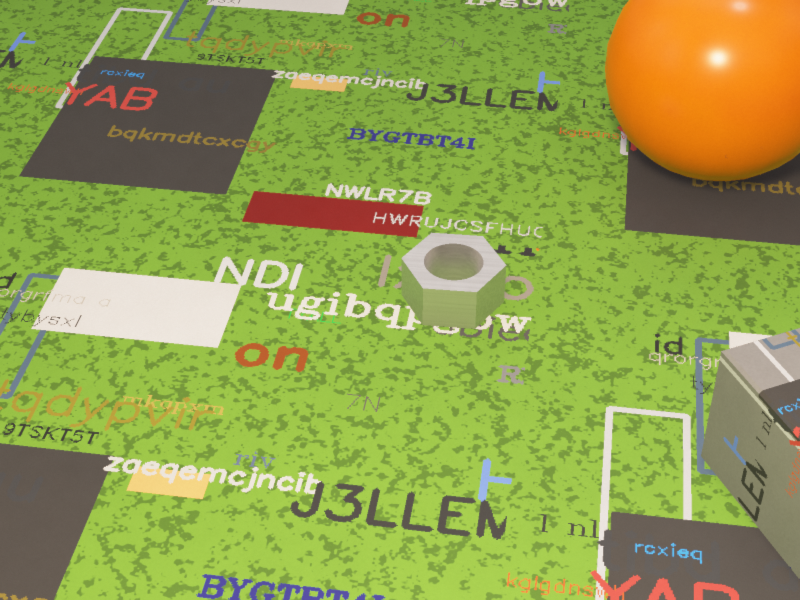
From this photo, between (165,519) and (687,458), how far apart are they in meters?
0.13

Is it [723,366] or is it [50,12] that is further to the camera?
[50,12]

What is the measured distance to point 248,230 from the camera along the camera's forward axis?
1.414ft

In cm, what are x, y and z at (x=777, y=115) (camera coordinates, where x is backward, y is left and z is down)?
(-41.2, -11.0, -5.4)

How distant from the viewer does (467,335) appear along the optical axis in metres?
0.39

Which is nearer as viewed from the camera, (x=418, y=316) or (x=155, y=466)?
(x=155, y=466)

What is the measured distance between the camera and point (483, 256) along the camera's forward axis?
0.40 meters

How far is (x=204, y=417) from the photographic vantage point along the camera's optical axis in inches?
14.49

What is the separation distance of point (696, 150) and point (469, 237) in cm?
7.5

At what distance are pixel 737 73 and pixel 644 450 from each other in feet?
0.39

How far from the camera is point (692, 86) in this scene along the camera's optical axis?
0.41m

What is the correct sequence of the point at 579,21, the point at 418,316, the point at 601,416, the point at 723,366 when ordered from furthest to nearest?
1. the point at 579,21
2. the point at 418,316
3. the point at 601,416
4. the point at 723,366

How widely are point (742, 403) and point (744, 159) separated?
115mm

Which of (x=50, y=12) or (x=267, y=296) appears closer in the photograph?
(x=267, y=296)

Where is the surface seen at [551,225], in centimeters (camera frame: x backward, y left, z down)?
(-43.3, -4.6, -2.3)

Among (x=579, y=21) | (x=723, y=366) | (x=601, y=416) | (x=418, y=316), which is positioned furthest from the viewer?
(x=579, y=21)

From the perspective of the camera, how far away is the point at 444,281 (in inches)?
15.36

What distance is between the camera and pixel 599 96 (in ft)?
1.61

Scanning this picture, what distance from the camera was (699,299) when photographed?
15.96 inches

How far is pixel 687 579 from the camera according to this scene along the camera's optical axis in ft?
1.07

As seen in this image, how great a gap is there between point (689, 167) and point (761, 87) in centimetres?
3.5

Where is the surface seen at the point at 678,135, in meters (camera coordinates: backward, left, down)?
(-0.420, -0.083, -0.049)

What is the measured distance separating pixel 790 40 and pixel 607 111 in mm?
87
